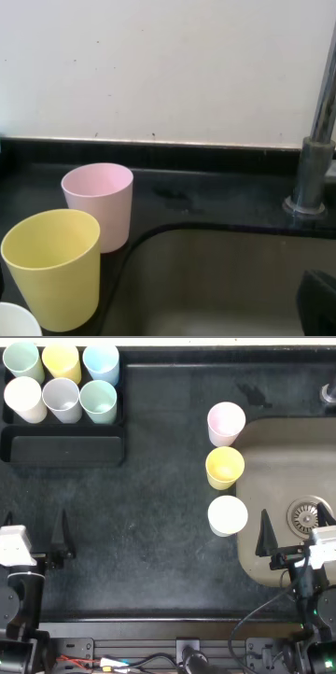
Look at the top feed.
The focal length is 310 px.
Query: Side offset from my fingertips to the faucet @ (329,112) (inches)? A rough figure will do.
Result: 8in to the right
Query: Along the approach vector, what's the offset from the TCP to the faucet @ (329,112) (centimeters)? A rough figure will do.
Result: 27cm
